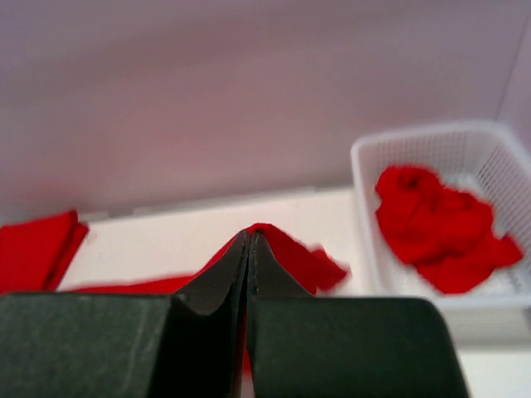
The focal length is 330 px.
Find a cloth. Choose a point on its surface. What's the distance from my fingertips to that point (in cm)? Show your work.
Where the fingertips would meet: at (251, 240), depth ≈ 14.9 cm
Cloth: at (436, 227), depth ≈ 52.3 cm
Forward = object depth - fingertip depth = 52.3 - 14.9 = 37.4 cm
Right of the fingertips ≈ 28.2 cm
Down from the fingertips ≈ 2.2 cm
Distance = √(forward² + right² + down²) = √(37.4² + 28.2² + 2.2²) = 46.9 cm
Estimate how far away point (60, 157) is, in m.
0.704
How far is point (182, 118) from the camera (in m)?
0.620
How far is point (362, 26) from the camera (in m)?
0.489
